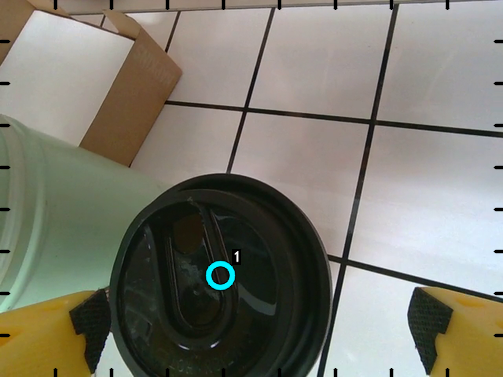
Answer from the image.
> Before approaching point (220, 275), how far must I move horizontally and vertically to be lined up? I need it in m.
left: 0.012 and up: 0.001
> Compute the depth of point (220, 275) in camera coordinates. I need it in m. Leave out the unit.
0.104
